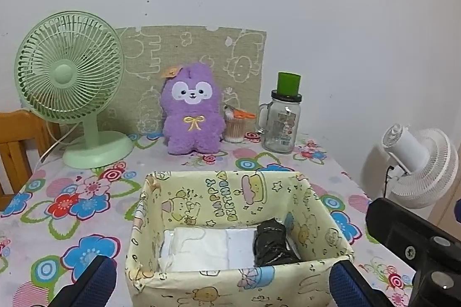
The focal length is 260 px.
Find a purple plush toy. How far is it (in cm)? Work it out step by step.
Position in the image: (192, 97)
Endpoints: (165, 112), (218, 106)
Apparent size = √((218 − 165)² + (112 − 106)²) = 53 px
Actual size ≈ 11.8 cm
Distance = focal length × actual size / apparent size = 260 × 11.8 / 53 = 57.9 cm
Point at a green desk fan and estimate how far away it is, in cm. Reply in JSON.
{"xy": [68, 69], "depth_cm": 34.1}
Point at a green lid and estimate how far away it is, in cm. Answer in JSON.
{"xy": [289, 82], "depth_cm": 51.6}
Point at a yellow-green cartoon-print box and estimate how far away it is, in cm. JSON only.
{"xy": [271, 295], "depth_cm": 20.1}
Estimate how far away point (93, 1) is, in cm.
44.8
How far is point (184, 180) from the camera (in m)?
0.301
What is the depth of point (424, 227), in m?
0.075
